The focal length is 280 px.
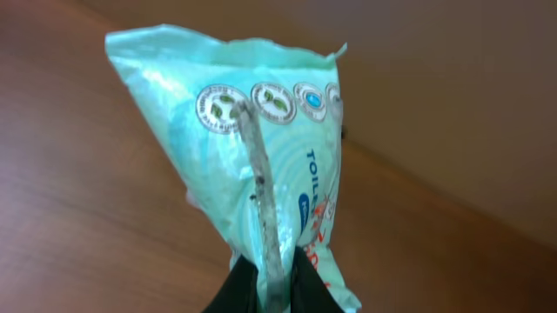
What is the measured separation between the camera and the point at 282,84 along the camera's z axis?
0.355 feet

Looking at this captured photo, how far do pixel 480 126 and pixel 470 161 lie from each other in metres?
0.067

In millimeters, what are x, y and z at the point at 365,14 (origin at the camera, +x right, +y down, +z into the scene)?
(86, -136, 271)

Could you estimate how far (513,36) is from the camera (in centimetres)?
24.7

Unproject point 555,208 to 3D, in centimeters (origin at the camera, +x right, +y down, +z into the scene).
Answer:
(40.3, 7.6, 40.4)

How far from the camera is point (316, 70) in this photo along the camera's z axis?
121 millimetres

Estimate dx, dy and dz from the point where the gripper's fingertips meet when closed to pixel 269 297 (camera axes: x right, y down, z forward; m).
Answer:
(-0.002, 0.002, -0.021)

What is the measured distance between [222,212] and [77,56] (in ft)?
1.189

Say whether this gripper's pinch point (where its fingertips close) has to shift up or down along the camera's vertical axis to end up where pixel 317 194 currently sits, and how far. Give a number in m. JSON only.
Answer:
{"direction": "up", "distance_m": 0.022}

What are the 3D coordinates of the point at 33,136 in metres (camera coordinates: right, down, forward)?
(-0.243, -0.019, 0.280)

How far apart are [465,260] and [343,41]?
0.366m

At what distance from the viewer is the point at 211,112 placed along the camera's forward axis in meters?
0.090

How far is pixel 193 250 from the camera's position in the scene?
28.6cm

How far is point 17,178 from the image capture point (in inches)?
10.19

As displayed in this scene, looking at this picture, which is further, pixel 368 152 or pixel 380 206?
pixel 368 152

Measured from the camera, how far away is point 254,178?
0.277ft

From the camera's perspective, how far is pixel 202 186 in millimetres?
88

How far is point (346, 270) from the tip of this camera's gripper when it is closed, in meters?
0.278

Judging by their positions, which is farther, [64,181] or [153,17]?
[153,17]

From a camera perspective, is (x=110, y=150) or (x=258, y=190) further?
(x=110, y=150)

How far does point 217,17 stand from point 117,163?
7.70 inches

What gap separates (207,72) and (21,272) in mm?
259

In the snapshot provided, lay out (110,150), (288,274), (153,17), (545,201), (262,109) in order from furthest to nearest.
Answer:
1. (545,201)
2. (153,17)
3. (110,150)
4. (262,109)
5. (288,274)

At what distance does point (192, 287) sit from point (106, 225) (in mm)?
101

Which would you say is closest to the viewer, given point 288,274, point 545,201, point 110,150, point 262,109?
point 288,274

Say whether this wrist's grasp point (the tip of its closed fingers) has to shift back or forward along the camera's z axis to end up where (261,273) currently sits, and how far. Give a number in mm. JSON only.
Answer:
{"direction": "back", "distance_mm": 21}

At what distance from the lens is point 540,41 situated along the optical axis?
0.245 meters
